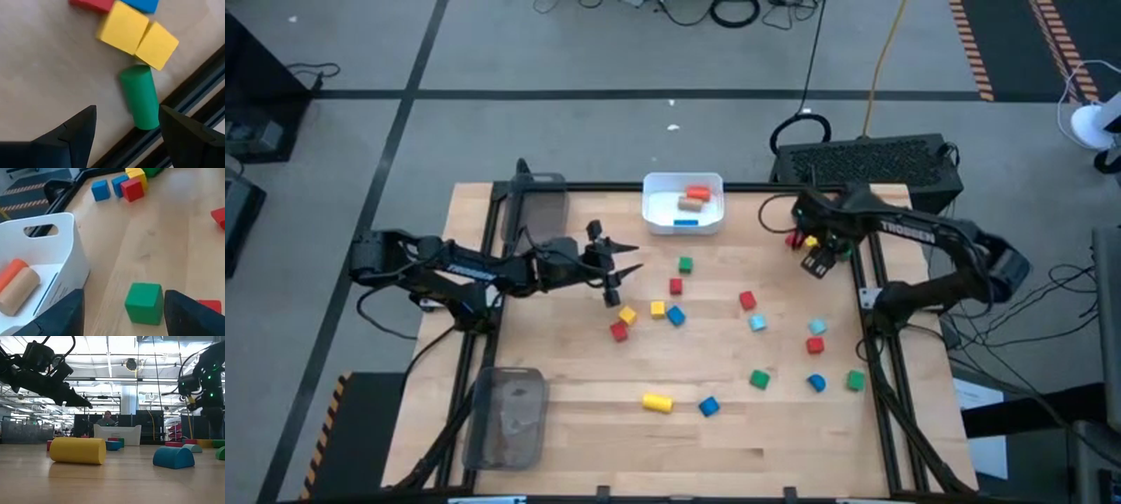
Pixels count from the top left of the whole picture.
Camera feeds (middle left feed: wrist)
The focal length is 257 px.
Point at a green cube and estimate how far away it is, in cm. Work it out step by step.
Location: (144, 303)
Endpoints: (142, 323), (145, 282)
Size in the image = sqrt((145 - 142)^2 + (323 - 282)^2) = 41 px
Actual size: about 4.1 cm
Distance from the camera = focal length * actual size / size in the image = 257 * 4.1 / 41 = 25.7 cm
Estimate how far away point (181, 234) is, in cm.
35.3
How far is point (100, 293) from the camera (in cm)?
31.4
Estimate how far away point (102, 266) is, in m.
0.353
